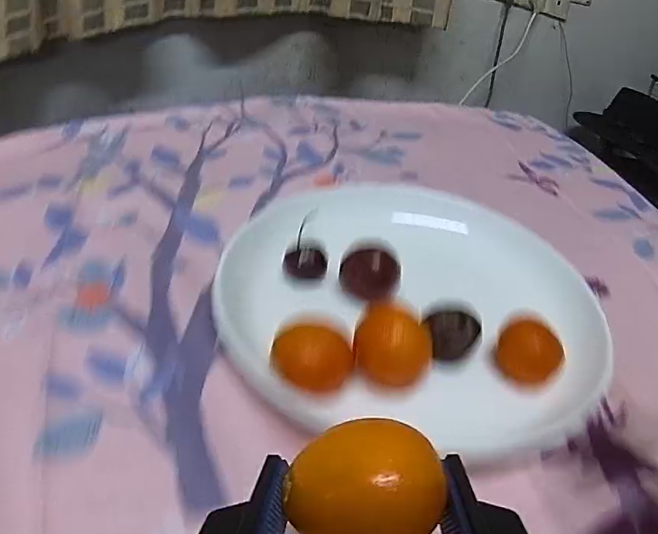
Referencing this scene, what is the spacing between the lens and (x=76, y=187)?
1.317 feet

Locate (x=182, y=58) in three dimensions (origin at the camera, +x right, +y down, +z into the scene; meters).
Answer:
(-0.303, -0.441, 0.889)

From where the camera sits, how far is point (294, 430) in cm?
22.9

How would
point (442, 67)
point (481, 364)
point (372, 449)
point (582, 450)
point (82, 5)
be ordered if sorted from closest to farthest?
point (372, 449)
point (582, 450)
point (481, 364)
point (82, 5)
point (442, 67)

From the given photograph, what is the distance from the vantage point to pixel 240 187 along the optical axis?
414mm

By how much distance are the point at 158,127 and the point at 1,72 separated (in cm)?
58.8

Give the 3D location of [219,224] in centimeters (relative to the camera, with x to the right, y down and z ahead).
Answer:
(-8.6, -3.5, 37.0)

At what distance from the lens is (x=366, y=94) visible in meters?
1.068

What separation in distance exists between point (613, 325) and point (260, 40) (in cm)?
87.4

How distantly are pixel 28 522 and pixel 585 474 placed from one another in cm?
29.6

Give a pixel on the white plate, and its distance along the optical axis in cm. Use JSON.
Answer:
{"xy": [521, 416], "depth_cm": 24.4}

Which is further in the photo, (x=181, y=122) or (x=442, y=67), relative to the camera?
(x=442, y=67)

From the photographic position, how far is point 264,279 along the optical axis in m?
0.310

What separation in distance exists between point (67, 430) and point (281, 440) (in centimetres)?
11.8

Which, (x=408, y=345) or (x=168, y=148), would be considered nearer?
(x=408, y=345)

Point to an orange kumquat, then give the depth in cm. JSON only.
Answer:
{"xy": [365, 488], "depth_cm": 9.6}

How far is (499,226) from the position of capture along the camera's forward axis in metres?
0.371

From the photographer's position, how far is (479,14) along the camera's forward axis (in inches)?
39.62

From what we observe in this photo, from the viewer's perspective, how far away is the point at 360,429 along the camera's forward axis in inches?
4.30
